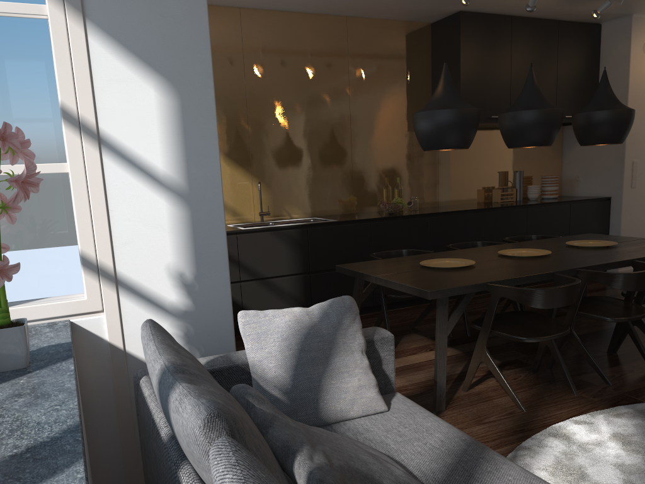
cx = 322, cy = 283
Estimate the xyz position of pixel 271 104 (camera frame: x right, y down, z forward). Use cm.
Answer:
(-48, -167, 521)

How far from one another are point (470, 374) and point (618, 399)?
2.63 ft

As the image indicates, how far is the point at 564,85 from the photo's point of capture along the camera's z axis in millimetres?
6085

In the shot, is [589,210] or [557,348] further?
[589,210]

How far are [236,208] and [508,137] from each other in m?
2.56

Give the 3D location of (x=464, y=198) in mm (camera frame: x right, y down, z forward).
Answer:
(1614, -967, 6331)

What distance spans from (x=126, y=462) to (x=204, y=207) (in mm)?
1089

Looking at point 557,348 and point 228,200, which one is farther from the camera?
point 228,200

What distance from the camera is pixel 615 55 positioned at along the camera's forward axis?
608 centimetres

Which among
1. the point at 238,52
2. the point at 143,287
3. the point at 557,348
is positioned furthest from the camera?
the point at 238,52

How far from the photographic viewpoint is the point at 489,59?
5.60m

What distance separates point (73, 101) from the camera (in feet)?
6.53

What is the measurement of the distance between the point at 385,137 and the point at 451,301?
6.00ft

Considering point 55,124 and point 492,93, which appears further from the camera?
point 55,124

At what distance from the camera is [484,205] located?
601 cm

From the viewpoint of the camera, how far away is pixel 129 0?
6.63ft

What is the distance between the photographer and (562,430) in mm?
2731

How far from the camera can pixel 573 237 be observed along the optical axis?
183 inches

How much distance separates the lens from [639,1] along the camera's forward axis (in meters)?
5.39

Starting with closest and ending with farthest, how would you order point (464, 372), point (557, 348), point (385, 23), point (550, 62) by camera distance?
point (557, 348)
point (464, 372)
point (385, 23)
point (550, 62)

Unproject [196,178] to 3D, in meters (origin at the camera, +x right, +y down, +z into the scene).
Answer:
(-0.50, -0.42, 2.22)

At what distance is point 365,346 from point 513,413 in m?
1.32

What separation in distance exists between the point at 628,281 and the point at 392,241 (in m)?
2.32
